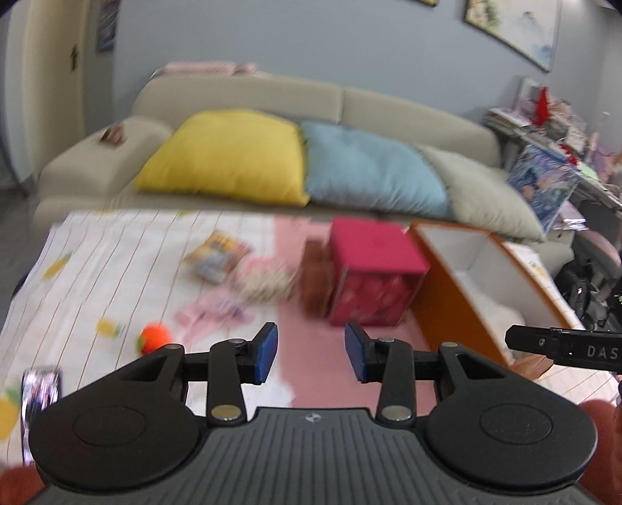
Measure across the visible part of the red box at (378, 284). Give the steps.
Actual size ≈ 15.9 cm
Edge pixels: (378, 325), (379, 221)
Size in pixels = √((379 − 378)² + (325 − 221)²) = 104 px
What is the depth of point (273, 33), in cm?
109.1
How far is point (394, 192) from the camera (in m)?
0.689
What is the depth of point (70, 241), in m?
0.457
